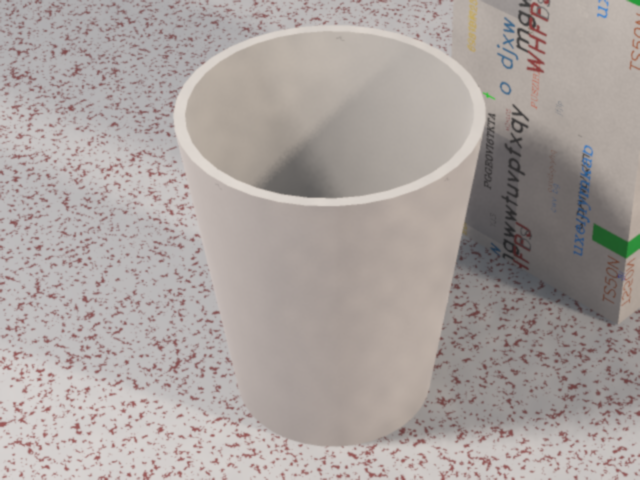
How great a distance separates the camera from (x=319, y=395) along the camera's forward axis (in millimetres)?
468

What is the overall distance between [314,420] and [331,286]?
0.185ft

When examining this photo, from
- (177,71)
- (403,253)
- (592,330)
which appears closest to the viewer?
(403,253)

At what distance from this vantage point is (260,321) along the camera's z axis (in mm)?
454

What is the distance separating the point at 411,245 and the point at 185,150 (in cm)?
6.2

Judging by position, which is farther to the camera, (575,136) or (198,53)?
(198,53)

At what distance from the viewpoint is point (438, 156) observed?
1.556 ft

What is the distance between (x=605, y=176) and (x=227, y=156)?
109 millimetres

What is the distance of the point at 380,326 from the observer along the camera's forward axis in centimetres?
45.0

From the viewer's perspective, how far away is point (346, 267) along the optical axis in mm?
430

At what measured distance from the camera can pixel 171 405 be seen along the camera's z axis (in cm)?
49.8

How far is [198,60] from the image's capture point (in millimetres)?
637

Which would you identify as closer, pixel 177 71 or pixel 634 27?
pixel 634 27

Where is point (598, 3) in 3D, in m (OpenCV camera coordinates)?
(0.075, -0.064, 0.464)

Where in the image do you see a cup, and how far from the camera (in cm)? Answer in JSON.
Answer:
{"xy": [331, 266], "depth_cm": 42.9}

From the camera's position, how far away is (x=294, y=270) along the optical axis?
43.2cm

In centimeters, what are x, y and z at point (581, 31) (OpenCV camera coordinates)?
(7.2, -5.7, 47.3)

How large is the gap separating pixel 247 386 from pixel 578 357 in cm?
10.1
